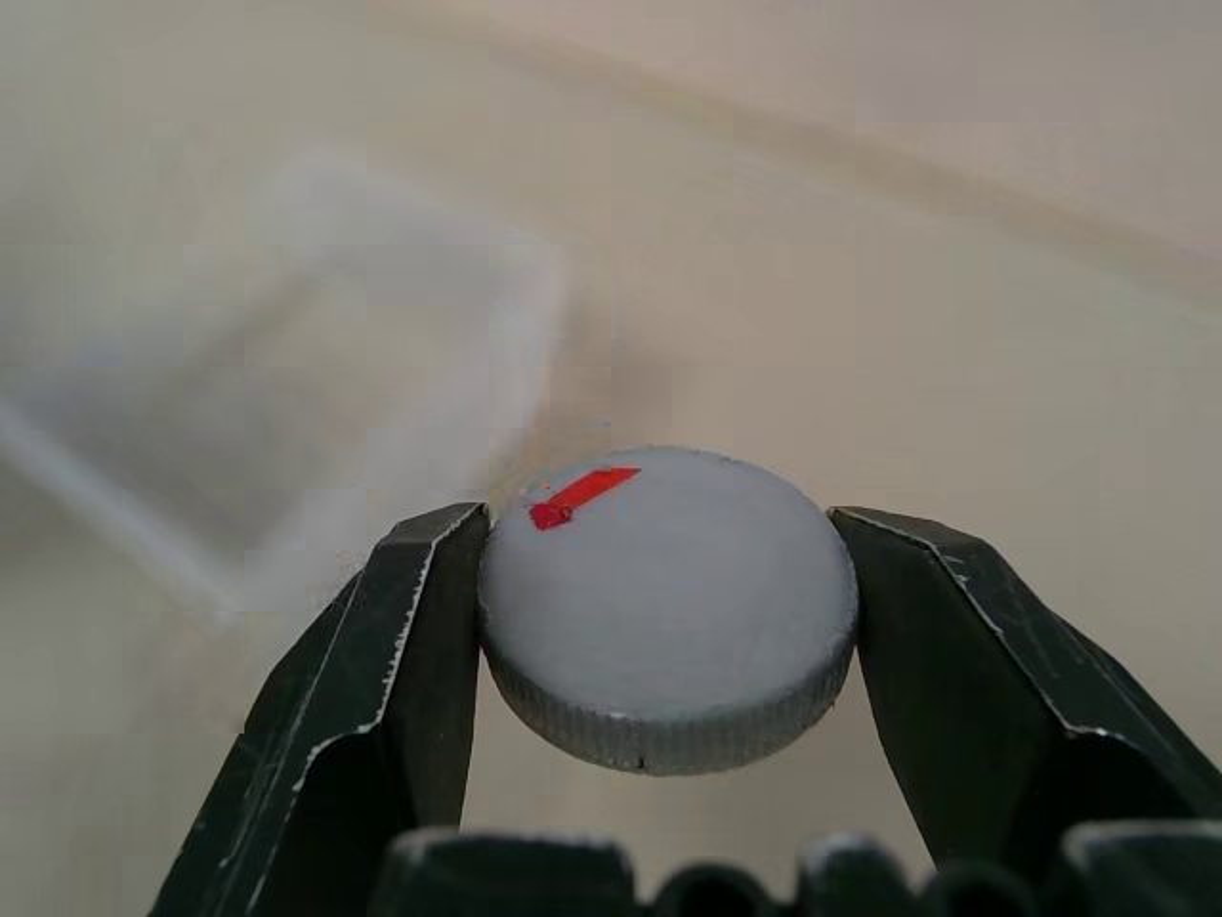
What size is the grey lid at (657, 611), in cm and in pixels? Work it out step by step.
Actual span ≈ 4.4 cm
Edges: (480, 611), (858, 611)
Apparent span = 858 − 480 = 378 px
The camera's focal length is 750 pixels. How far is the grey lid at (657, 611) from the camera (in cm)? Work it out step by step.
Distance from the camera = focal length × actual span ÷ apparent span = 750 × 4.4 ÷ 378 = 8.7 cm
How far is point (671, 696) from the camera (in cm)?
7.6
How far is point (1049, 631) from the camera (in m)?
0.07
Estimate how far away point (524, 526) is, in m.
0.10
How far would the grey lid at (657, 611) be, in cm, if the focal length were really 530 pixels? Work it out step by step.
Distance from the camera = focal length × actual span ÷ apparent span = 530 × 4.4 ÷ 378 = 6.2 cm
